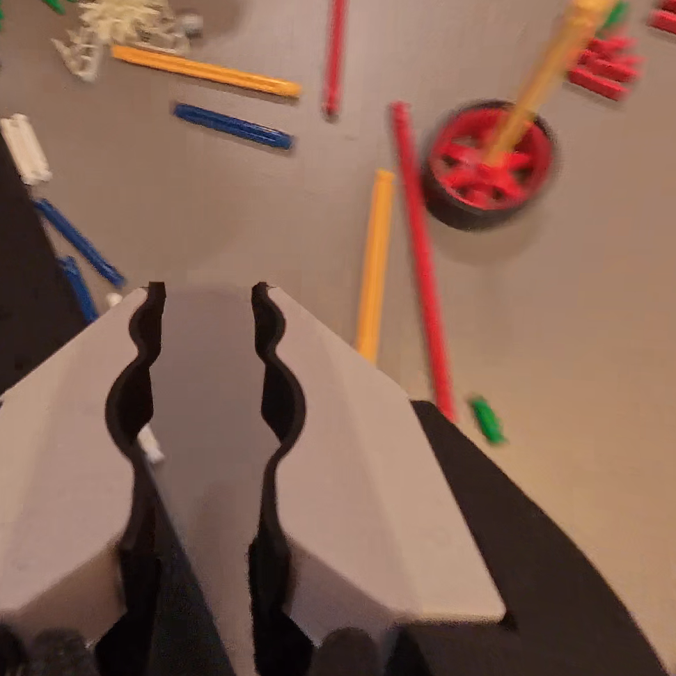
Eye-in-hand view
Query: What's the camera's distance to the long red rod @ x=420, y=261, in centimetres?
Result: 22.7 centimetres
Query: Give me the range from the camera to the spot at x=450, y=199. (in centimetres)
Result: 21.6 centimetres
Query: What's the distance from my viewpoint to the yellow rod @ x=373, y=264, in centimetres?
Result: 22.6 centimetres
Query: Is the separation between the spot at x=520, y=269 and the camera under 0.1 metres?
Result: nope
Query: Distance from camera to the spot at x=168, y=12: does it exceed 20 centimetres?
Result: yep
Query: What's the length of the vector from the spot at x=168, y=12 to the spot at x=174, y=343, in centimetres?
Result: 15.1 centimetres
